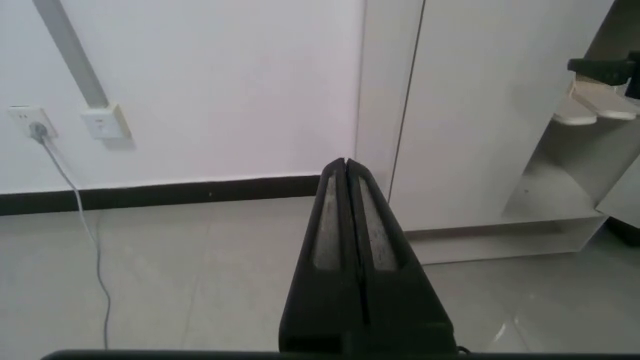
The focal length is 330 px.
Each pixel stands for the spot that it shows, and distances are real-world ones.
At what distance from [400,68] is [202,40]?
0.449 metres

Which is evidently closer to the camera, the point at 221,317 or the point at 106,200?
the point at 221,317

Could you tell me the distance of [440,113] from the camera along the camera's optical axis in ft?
1.760

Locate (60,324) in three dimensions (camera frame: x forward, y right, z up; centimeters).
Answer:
(72.7, -57.9, -31.9)

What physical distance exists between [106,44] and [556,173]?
1.146 metres

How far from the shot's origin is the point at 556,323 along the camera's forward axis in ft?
2.478

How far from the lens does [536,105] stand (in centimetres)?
55.1

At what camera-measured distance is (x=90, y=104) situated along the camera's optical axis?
73.9 cm

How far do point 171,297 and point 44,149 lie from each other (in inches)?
19.46

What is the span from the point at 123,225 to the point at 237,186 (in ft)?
1.097

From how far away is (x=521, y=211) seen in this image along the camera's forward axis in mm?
786

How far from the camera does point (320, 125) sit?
854 millimetres

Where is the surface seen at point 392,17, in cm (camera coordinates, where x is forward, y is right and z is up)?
(46.1, 11.1, 24.0)

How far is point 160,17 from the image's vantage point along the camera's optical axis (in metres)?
0.663

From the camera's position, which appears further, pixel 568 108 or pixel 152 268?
pixel 152 268

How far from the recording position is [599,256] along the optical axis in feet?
2.900

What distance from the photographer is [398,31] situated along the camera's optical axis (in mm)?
462

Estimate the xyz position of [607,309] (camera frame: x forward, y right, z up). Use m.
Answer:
(0.783, 0.725, -0.311)

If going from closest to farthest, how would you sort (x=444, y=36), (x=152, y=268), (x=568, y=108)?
(x=444, y=36)
(x=568, y=108)
(x=152, y=268)

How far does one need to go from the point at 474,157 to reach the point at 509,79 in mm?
156

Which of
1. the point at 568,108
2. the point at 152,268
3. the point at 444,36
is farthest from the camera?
the point at 152,268
